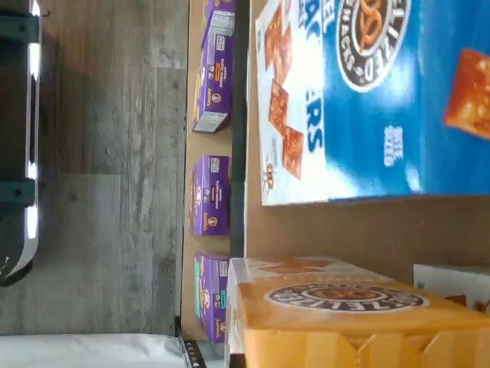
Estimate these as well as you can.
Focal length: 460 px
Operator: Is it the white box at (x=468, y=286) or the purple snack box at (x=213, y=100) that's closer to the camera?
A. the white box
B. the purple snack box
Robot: A
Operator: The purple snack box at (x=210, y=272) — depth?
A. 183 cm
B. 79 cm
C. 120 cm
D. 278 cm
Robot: B
